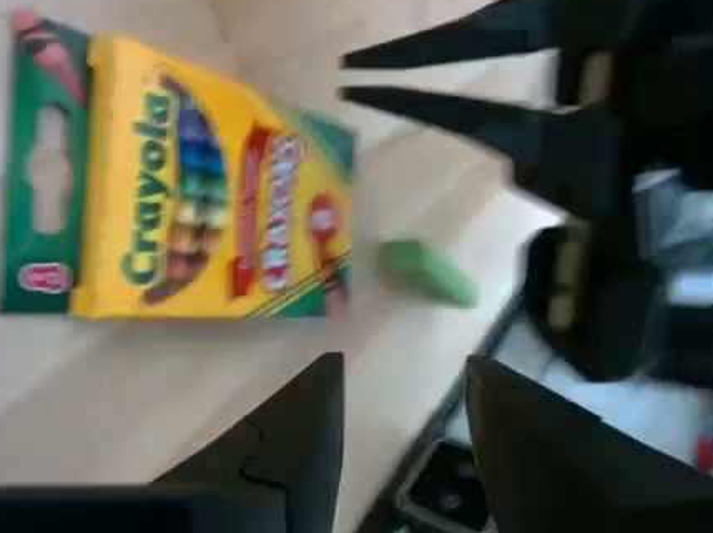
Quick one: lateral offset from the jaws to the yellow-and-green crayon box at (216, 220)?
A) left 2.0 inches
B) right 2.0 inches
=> A
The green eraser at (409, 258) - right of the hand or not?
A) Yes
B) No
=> A
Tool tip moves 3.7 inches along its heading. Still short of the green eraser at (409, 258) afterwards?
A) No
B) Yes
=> B
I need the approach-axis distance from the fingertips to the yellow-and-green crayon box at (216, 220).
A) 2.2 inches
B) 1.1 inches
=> A
